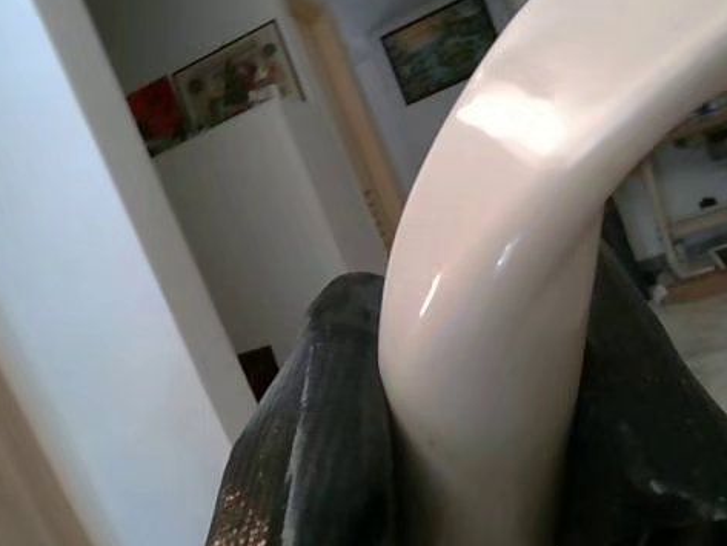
<question>Distance of the point at (68, 73) from the lens? (Unit: inches) Digits only.</question>
<answer>41.8</answer>
<question>What's the spatial distance between the point at (415, 511) and the point at (464, 474)? (Unit: inches) Digits only.</question>
<answer>0.3</answer>
<question>Does the point at (99, 154) or the point at (549, 489) sit farther from the camera?</question>
<answer>point at (99, 154)</answer>
<question>Give me the difference in range between the point at (60, 49) and the point at (415, 511), the first being farther. (Unit: inches) Digits only.</question>
<answer>39.5</answer>
<question>Please report the distance between the lens and the point at (589, 399). (Unit: inches) Digits only.</question>
<answer>2.4</answer>
<question>Distance of the point at (60, 49) relative to the point at (99, 154)? (Unit: inches) Digits only.</question>
<answer>7.8</answer>
<question>I'd like the distance from the camera to the point at (464, 474). (Unit: inches) Digits only.</question>
<answer>2.5</answer>
